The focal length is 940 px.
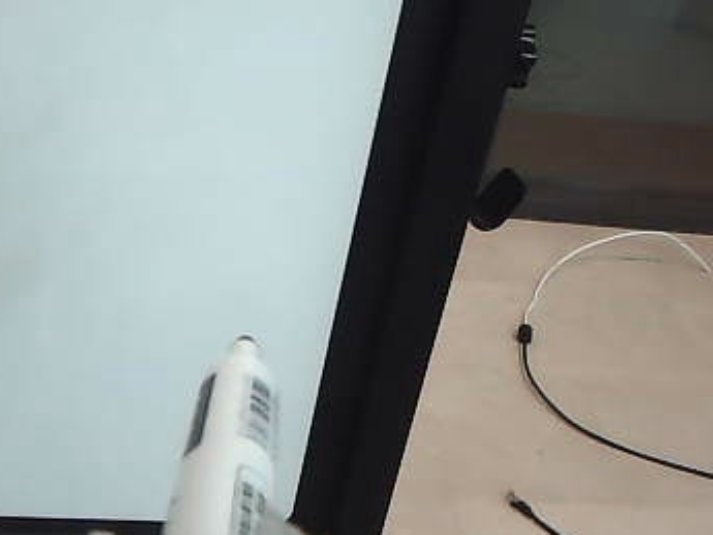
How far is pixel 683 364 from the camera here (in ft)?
6.042

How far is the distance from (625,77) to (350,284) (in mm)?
1871

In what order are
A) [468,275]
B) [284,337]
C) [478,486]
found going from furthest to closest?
[468,275]
[478,486]
[284,337]

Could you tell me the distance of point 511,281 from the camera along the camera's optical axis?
198.5 cm

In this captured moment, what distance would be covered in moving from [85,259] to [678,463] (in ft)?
4.689

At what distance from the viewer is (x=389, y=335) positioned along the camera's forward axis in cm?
34.7

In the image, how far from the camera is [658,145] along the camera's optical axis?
218.4cm

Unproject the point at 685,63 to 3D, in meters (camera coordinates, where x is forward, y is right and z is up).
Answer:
(2.080, 0.706, 0.444)

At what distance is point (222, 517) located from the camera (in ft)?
0.363

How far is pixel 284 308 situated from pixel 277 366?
2.6cm

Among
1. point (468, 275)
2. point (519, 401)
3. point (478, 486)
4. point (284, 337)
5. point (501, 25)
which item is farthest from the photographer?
point (468, 275)

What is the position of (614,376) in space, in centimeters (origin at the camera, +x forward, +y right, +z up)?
(176.1, 46.3, -19.6)

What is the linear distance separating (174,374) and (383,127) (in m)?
0.125

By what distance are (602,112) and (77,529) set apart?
74.90 inches

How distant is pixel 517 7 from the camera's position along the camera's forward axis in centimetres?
28.5

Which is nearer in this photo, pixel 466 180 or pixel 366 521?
pixel 466 180

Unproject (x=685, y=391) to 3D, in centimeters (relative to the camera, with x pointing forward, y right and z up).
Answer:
(176.5, 58.6, -22.0)

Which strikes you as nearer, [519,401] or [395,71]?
[395,71]

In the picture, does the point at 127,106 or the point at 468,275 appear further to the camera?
the point at 468,275

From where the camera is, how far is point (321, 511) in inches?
15.82

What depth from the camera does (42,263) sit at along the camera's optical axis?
32.0 centimetres

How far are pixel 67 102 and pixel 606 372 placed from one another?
1.584 metres

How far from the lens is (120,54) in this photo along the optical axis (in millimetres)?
287
